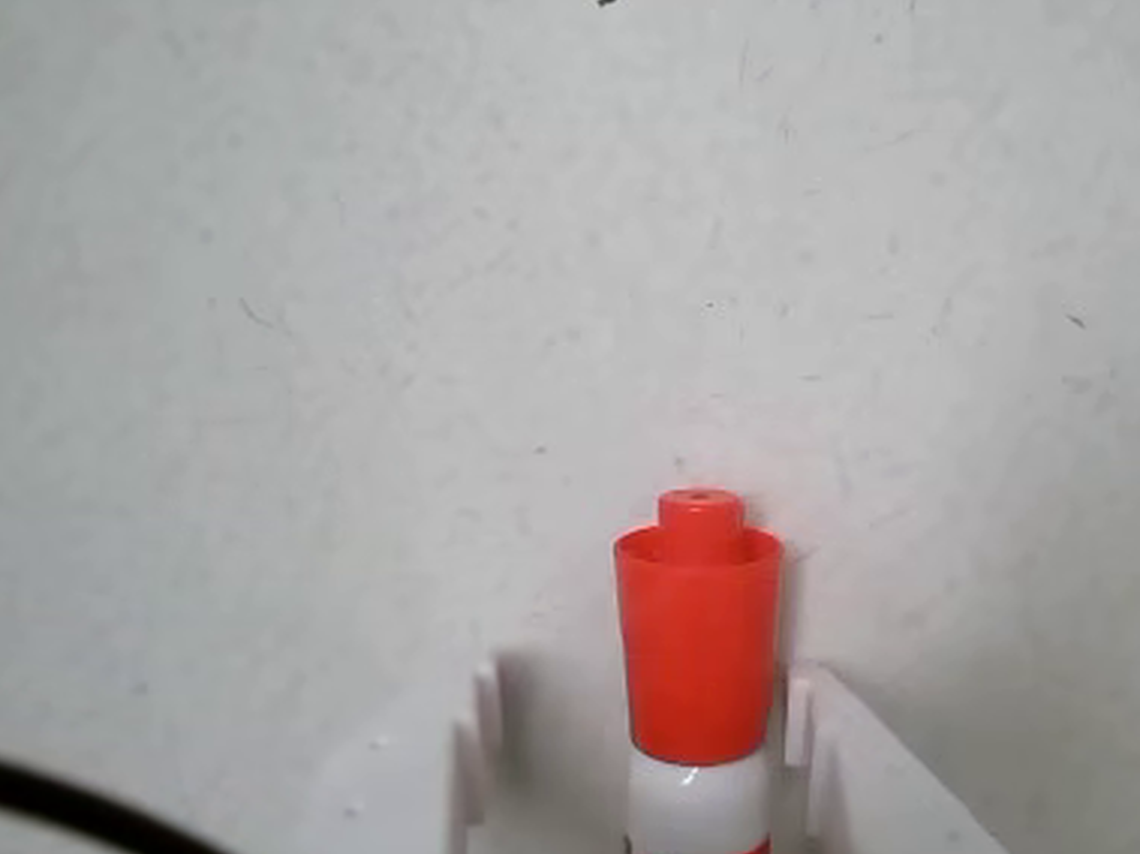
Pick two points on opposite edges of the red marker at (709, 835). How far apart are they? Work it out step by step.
True span ≈ 1.7 cm
Opposite edges: (627, 835), (768, 835)
Span in pixels = 768 - 627 = 141 px
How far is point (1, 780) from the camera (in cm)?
14.4
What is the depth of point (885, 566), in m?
0.124
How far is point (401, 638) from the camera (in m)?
0.132
